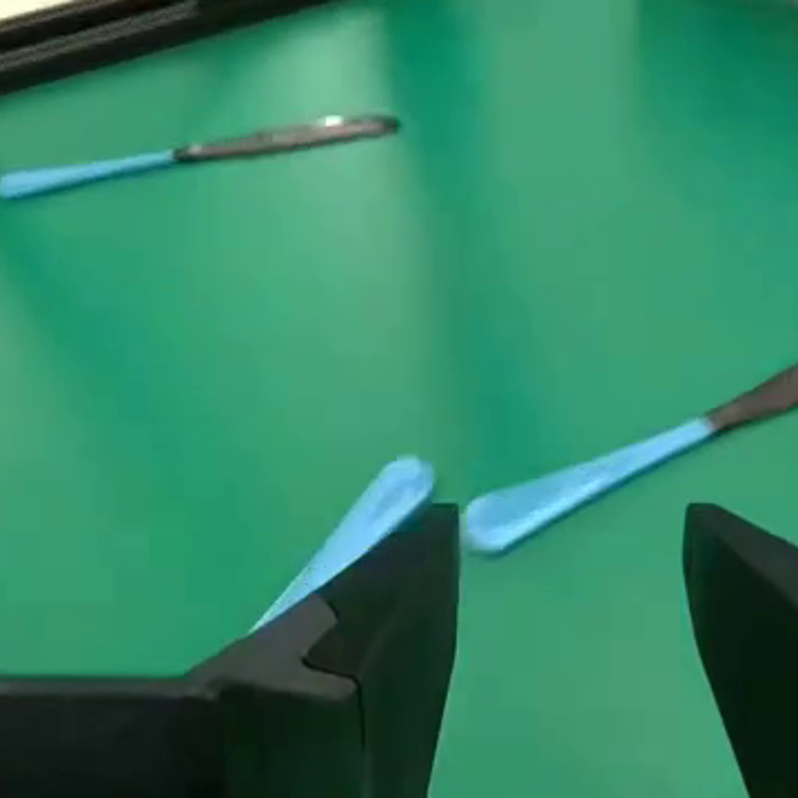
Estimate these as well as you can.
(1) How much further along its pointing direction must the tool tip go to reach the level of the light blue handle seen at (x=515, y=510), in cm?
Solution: Approximately 14 centimeters.
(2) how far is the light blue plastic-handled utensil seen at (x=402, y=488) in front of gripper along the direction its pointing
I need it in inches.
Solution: Approximately 6 inches.
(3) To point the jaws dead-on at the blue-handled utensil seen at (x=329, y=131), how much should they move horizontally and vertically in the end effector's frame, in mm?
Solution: In the tool frame, pointing the fingers straight at the blue-handled utensil seen at (x=329, y=131) calls for a shift of 114 millimeters to the left and 57 millimeters up.
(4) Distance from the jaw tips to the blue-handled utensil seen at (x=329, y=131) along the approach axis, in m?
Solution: Around 0.35 meters forward.
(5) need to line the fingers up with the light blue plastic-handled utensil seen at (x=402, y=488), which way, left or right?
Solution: The answer is left.
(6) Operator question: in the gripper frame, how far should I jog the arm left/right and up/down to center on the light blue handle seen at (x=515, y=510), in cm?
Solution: To line the gripper up with the light blue handle seen at (x=515, y=510) in its own frame, it should move 1 centimeter to the left and 7 centimeters down.
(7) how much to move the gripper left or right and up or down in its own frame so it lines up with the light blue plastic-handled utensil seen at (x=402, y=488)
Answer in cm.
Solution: It's 5 centimeters to the left and 7 centimeters down.
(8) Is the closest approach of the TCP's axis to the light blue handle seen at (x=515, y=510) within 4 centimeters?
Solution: No
